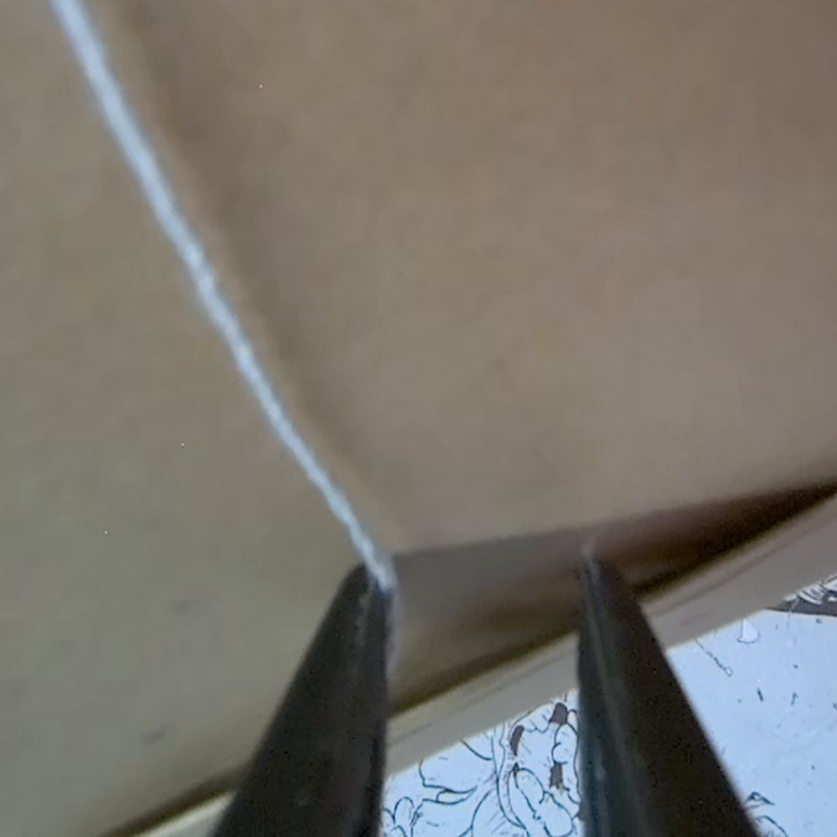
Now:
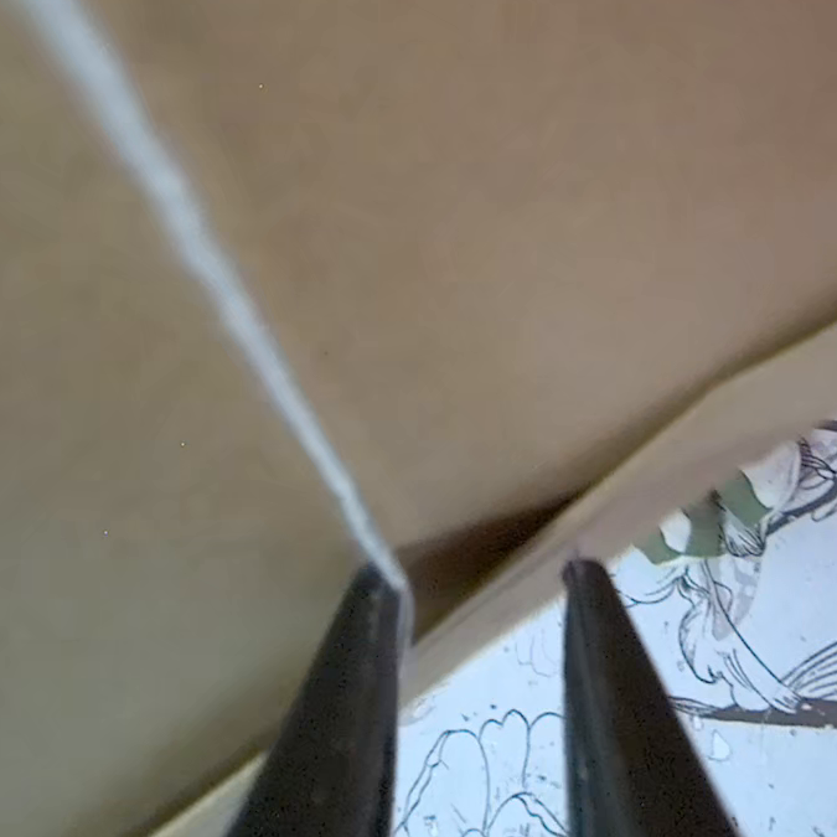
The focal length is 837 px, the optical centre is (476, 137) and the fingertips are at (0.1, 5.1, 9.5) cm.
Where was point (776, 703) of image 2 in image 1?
[804, 595]
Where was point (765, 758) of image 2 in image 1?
[791, 642]
